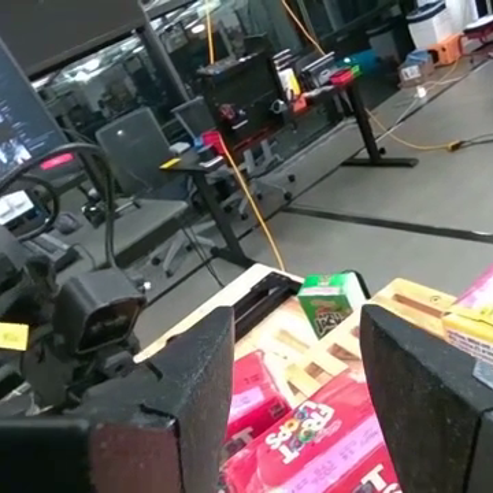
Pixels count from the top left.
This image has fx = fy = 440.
How far is the red box at <321, 452> in front of your fingers, counting only the direction they point? -> around 3.2cm
If you want to line up with the red box at <321, 452>, is it a left or a right move? -> right
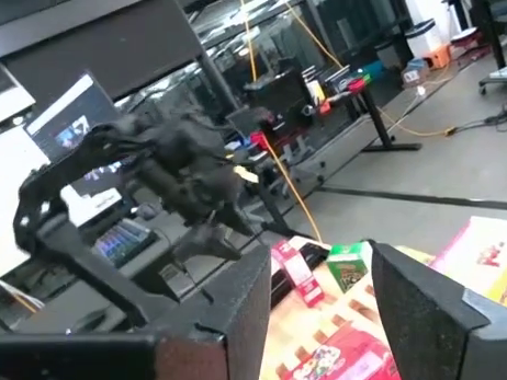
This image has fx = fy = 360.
How far is the yellow box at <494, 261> in front of your fingers, counting only the direction they point? -> around 8.3cm
If you want to line up with the yellow box, is it a left or a right move? -> right
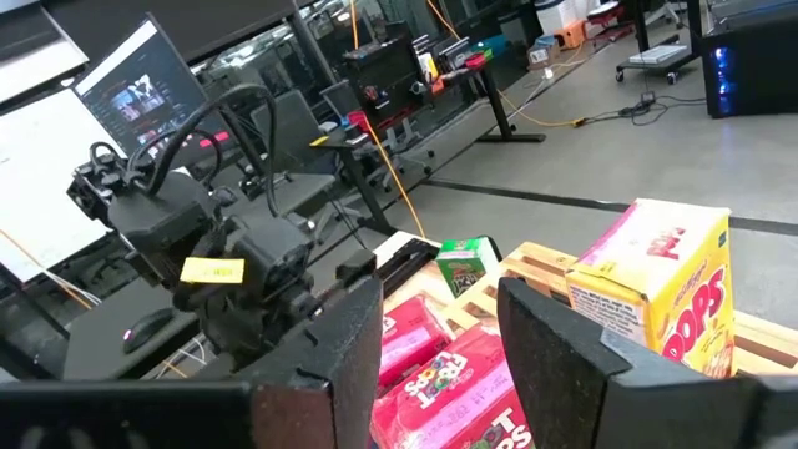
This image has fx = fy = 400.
How far is the yellow box at <650, 278> in front of your fingers, counting only the direction they point? -> around 5.8cm
If you want to line up with the yellow box at <650, 278>, is it a left or a right move? -> right
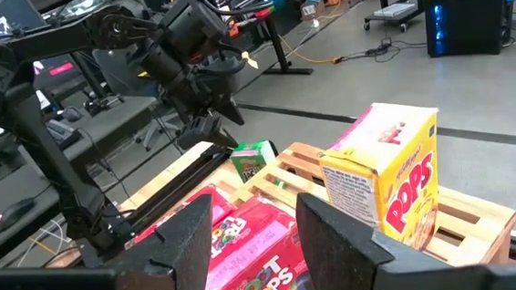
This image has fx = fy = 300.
How far is the red box at <259, 286> in front of your fingers, counting only the direction they point? -> around 2.9cm
If you want to line up with the yellow box at <379, 162>, is it a left or a right move? -> right
